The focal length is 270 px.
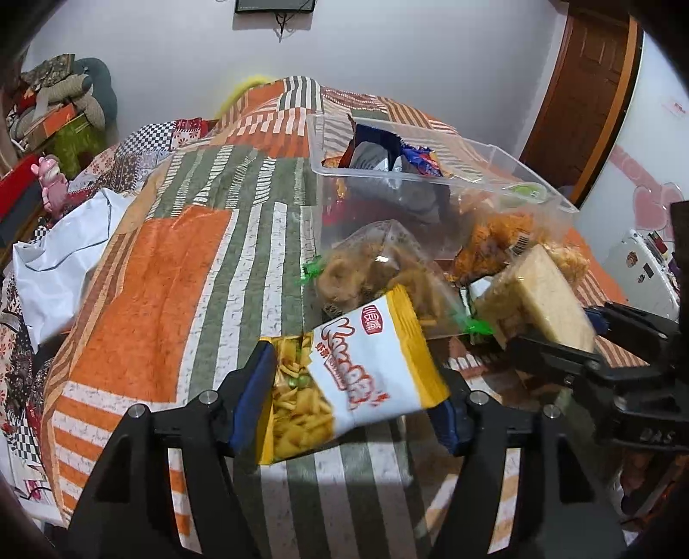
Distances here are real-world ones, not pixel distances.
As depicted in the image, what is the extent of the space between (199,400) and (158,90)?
1661 millimetres

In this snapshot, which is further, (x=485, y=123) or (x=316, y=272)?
(x=485, y=123)

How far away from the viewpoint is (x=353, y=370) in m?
0.09

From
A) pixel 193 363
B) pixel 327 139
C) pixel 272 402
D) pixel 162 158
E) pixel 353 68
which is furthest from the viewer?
pixel 353 68

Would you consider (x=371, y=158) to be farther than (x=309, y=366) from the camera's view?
Yes

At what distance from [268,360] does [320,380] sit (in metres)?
0.02

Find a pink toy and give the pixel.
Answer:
(51, 180)

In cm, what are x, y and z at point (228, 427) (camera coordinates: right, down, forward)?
(-3.5, 4.4, 6.3)

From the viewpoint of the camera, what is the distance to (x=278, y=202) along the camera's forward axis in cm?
23.2

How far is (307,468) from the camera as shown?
0.09 meters

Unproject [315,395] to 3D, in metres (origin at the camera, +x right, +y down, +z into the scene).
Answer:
(-0.012, 0.045, 0.094)

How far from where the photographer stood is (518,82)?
1.29 metres

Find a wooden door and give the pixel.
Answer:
(581, 86)

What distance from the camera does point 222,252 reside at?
18.8 centimetres

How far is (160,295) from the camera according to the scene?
14.7 cm

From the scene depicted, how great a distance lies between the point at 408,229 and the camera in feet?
0.57

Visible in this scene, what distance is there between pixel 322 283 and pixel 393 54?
65.37 inches

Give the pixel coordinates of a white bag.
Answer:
(56, 266)

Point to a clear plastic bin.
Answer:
[430, 180]

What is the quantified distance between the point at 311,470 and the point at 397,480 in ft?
0.12

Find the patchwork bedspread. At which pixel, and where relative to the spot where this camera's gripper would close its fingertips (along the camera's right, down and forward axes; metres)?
[185, 266], offset (-0.118, -0.043, 0.039)

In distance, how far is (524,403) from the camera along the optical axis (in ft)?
0.36
